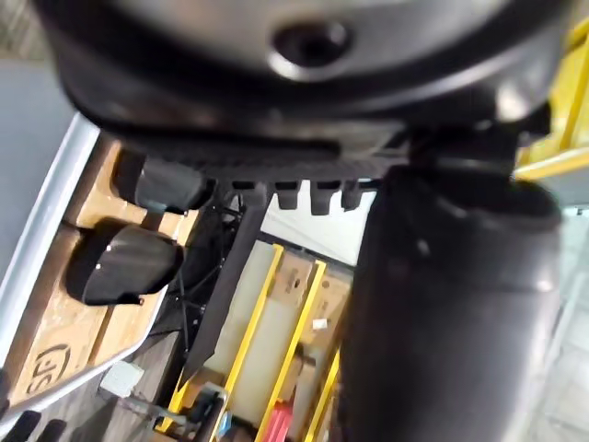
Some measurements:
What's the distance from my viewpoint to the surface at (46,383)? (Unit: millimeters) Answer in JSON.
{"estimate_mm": 446}
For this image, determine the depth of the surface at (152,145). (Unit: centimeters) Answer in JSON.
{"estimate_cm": 5.6}
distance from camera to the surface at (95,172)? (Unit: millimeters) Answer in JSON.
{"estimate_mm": 398}
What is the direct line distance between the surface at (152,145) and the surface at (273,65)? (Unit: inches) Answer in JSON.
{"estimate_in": 1.2}
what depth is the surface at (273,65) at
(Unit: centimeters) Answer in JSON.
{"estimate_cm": 4.3}
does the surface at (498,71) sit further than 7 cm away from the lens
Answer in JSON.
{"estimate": false}
